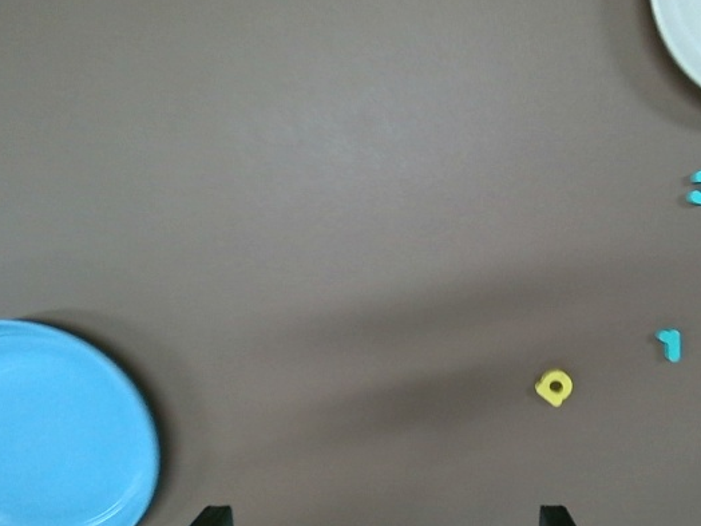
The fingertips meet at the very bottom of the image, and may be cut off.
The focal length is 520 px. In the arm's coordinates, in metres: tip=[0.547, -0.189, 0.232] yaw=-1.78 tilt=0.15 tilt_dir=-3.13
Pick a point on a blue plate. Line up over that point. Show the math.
Blue plate: at (72, 438)
Where the gripper would land: (396, 330)
Offset right in the image ≈ -0.253 m
Offset up in the image ≈ -0.078 m
Image right, in the arm's axes = (cos(yaw), sin(yaw)) = (cos(-1.78), sin(-1.78)) = (-0.208, -0.978)
Image up, in the arm's axes = (-sin(yaw), cos(yaw)) = (0.978, -0.208)
Move = offset right · image right + offset up · image up = -0.253 · (-0.208, -0.978) + (-0.078) · (0.978, -0.208) = (-0.024, 0.264) m
Target = tip + move = (0.547, -0.189) + (-0.024, 0.264) = (0.523, 0.075) m
Length of the move = √((-0.024)² + 0.264²) = 0.265 m
Lined up before moving (within 0.02 m)? 0.265 ≥ 0.02, so no
